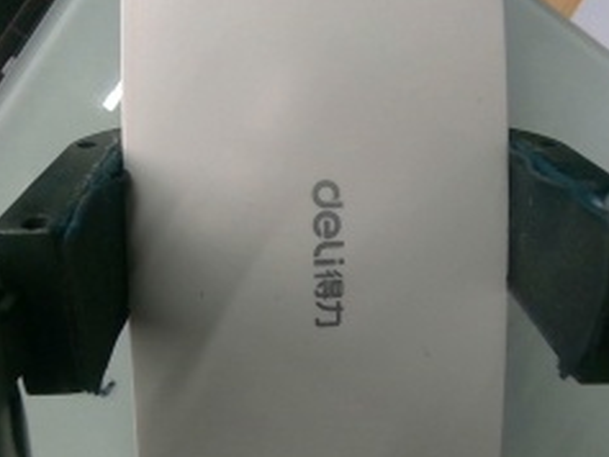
distance camera the spot at x=137, y=52
Roughly is fine. Tell me briefly. -> About 0.09 m.
What depth would a depth sensor at the camera report for the spot at x=574, y=209? Roughly is fine. Tell me briefly. -> Maybe 0.08 m.
How far is the spot at x=425, y=252 away from the spot at x=232, y=394? Roughly is fine. Tell me briefly. -> Estimated: 0.04 m.
Based on this photo, what's the distance between the spot at x=574, y=209 and the spot at x=137, y=52? Roughly is fine. Tell me briefly. -> Looks like 0.07 m.
i need the depth for the spot at x=425, y=252
Roughly is fine. Tell me briefly. -> About 0.10 m from the camera.
Estimate the distance from the camera to the spot at x=456, y=427. Roughly is fine. Tell me briefly. -> 0.10 m, roughly.
